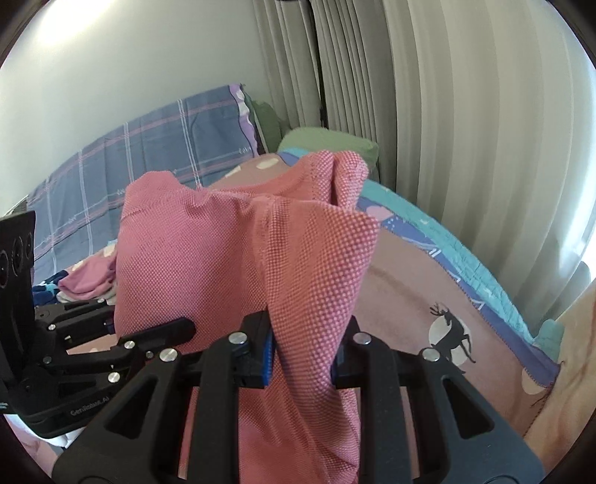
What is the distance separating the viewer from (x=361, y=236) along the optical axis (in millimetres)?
75

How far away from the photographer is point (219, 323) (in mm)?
143

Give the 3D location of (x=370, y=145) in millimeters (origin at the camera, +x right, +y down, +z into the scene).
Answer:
(204, -257, 591)

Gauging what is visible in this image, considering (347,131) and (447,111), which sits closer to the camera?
(447,111)

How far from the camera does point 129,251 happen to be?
4.62 inches

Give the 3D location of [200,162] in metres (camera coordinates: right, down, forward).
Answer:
(-0.443, -0.332, 0.925)

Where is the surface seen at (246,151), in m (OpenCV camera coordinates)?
(-0.240, -0.394, 0.989)

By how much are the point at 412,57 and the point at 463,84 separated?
183 millimetres

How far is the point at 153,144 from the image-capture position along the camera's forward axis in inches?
33.62

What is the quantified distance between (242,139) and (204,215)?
95.8cm

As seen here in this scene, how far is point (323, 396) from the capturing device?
75 millimetres

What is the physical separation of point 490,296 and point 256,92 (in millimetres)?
1443

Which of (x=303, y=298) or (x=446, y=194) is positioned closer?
(x=303, y=298)

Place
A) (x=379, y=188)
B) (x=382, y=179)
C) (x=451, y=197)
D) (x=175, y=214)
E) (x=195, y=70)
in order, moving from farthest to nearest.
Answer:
(x=195, y=70) > (x=382, y=179) > (x=451, y=197) > (x=379, y=188) > (x=175, y=214)

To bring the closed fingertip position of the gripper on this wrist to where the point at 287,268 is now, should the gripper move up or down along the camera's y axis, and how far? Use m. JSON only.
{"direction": "up", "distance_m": 0.022}

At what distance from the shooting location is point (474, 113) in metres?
0.402

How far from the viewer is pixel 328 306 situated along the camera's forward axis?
0.252ft

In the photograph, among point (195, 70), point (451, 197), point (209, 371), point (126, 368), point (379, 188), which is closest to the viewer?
point (209, 371)

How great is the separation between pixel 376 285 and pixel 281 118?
48.69 inches

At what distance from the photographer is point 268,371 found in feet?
0.232

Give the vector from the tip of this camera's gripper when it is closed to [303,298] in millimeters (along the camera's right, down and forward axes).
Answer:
(1, -13, -46)

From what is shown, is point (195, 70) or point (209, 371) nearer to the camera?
point (209, 371)

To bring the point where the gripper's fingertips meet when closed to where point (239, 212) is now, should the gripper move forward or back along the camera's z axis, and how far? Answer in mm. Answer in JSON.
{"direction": "forward", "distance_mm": 31}

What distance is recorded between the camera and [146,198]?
0.453ft

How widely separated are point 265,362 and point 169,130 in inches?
45.13

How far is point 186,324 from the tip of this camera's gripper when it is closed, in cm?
7.8

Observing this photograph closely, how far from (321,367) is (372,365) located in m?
0.019
